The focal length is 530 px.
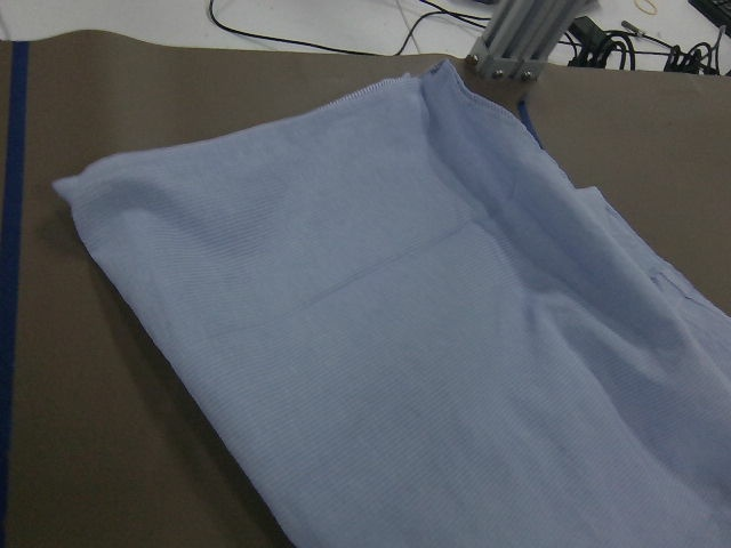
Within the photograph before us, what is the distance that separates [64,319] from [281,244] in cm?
13.0

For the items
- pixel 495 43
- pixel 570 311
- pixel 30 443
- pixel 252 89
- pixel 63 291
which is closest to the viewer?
pixel 30 443

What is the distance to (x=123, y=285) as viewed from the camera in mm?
301

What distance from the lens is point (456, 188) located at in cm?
41.3

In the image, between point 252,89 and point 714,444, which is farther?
point 252,89

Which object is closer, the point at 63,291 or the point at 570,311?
the point at 63,291

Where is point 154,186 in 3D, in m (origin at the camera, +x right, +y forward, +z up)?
(-0.124, 0.313, 0.053)

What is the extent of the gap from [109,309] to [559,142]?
39.4cm

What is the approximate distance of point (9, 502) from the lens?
23.8cm

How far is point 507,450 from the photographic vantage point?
31.0 cm

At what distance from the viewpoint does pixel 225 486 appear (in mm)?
265

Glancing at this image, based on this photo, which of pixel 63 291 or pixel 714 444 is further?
pixel 714 444

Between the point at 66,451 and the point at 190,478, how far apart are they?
0.195ft

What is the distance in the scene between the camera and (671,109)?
56.0cm

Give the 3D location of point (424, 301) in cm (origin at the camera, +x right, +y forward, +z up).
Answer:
(3.9, 35.3, -1.6)

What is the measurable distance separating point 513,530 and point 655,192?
1.118ft

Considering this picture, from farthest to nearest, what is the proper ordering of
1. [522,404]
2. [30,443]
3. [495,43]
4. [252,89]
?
[495,43], [252,89], [522,404], [30,443]

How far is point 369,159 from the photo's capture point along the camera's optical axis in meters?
0.41

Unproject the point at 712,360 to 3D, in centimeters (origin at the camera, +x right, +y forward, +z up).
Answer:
(25.6, 39.1, -6.1)

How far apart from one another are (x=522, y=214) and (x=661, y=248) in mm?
132

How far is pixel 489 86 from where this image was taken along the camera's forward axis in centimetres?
49.0

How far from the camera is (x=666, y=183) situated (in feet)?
1.61

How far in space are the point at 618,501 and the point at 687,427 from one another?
3.22 inches
